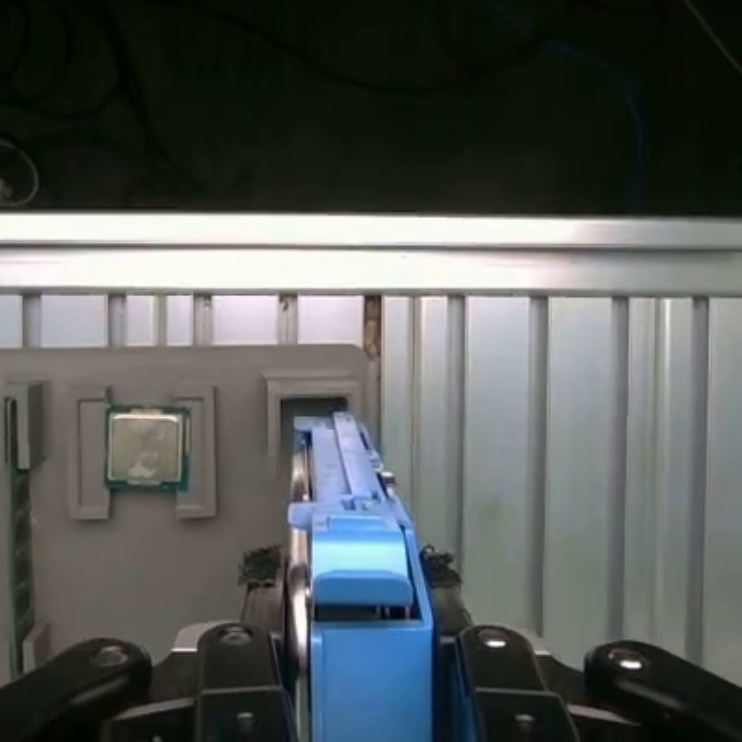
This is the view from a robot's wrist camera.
Where along the depth axis is the small chip at (145, 436), counting from the camera (mm)? A rough figure will do.
321 millimeters.
Does the small chip at (145, 436) measure wider than 10 millimeters across? Return a boolean.
True
how far is it the grey parts tray at (101, 482) to the small chip at (145, 436)
In mm, please. A rough figure will do.
30 millimeters.
